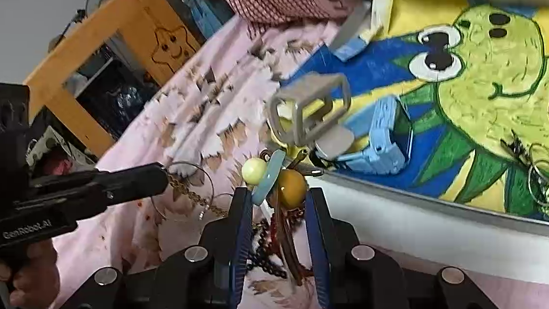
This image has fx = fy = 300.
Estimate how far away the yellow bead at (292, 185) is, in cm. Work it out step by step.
True size ≈ 1.7 cm
Edge pixels: (290, 169), (295, 208)
Apparent size = √((295 - 290)² + (208 - 169)²) = 39 px
Depth = focal length × true size / apparent size = 300 × 1.7 / 39 = 13.1 cm
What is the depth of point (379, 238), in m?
0.18
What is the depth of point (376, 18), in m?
0.32
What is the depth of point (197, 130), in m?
0.36
